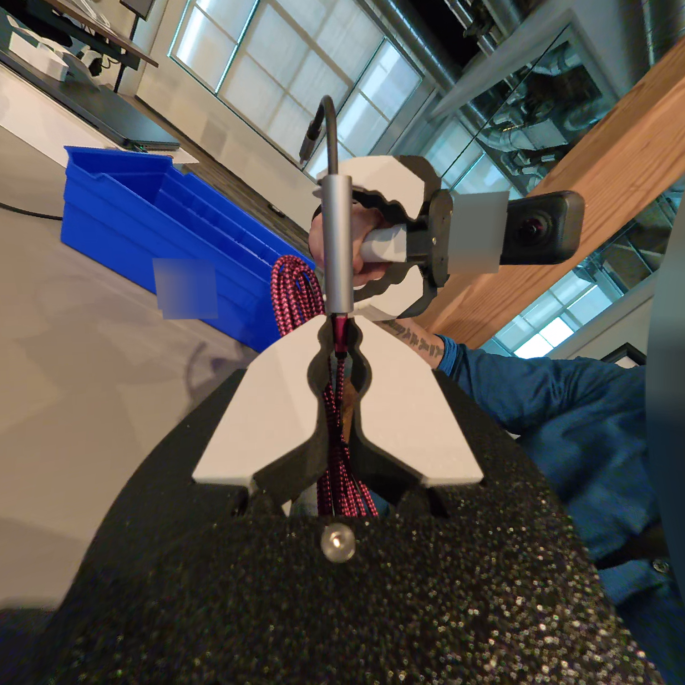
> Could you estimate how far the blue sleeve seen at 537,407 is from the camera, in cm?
40.3
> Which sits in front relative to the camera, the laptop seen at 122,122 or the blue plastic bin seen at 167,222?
blue plastic bin
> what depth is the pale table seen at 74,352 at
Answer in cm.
24.5
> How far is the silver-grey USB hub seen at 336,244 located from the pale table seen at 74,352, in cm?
26.4
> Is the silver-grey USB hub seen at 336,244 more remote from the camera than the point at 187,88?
No
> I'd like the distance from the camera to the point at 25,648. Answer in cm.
13.3
